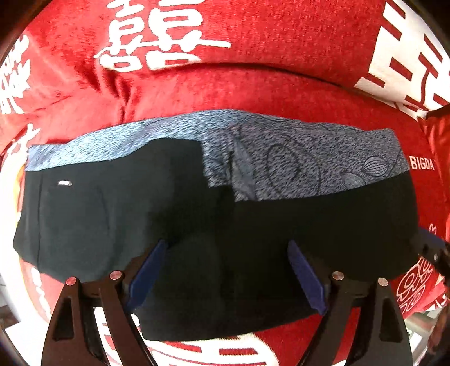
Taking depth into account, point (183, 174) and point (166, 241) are 5 centimetres apart.
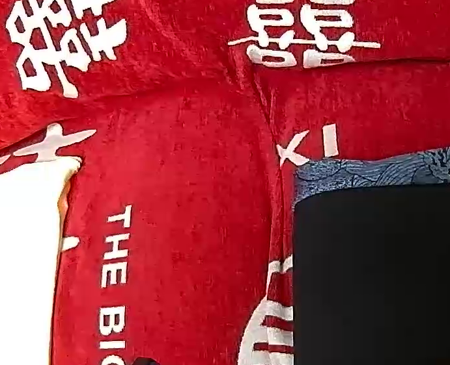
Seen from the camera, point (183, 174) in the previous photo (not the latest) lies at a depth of 13 centimetres.
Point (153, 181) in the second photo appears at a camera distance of 51 centimetres.
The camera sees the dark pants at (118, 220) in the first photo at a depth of 14 centimetres.
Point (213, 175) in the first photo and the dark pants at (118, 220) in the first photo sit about 10 centimetres from each other.
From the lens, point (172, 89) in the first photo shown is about 20 centimetres away.
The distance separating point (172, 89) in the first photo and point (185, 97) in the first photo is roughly 3 centimetres.
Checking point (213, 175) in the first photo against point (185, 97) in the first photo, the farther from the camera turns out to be point (185, 97) in the first photo.
